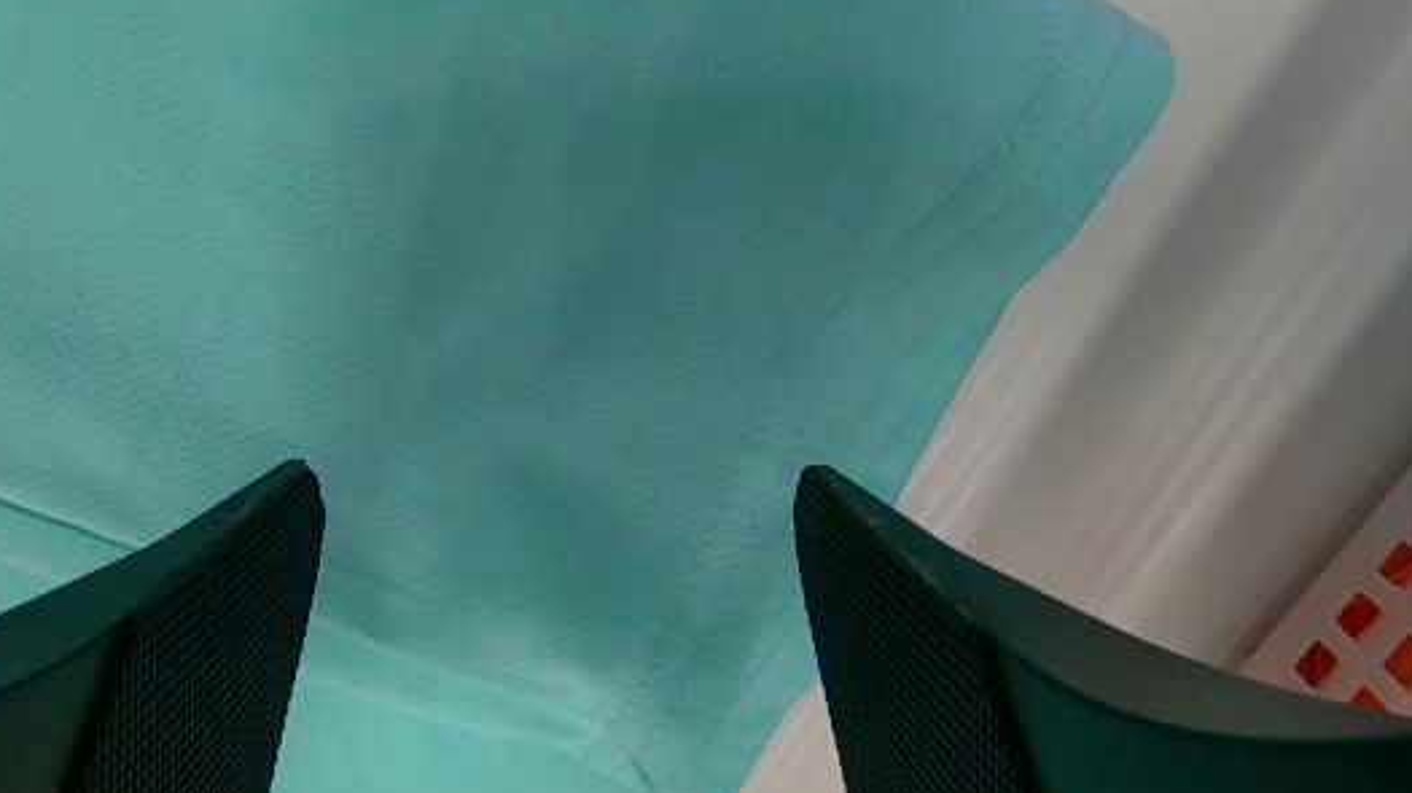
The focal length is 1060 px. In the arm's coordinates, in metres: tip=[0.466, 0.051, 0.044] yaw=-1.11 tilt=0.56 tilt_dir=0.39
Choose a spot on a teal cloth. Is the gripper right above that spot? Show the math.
Teal cloth: at (469, 116)
Going straight down, the gripper lands at: (548, 423)
Offset right in the image ≈ -0.011 m
Offset up in the image ≈ 0.049 m
Image right, in the arm's axes = (cos(yaw), sin(yaw)) = (cos(-1.11), sin(-1.11)) = (0.445, -0.896)
Image up, in the arm's axes = (-sin(yaw), cos(yaw)) = (0.896, 0.445)
Move = offset right * image right + offset up * image up = -0.011 * (0.445, -0.896) + 0.049 * (0.896, 0.445) = (0.039, 0.032) m
Target = tip + move = (0.466, 0.051) + (0.039, 0.032) = (0.505, 0.083) m
Distance to move = sqrt(0.039^2 + 0.032^2) = 0.050 m
Lined up (within 0.02 m)? 0.050 >= 0.02, so no
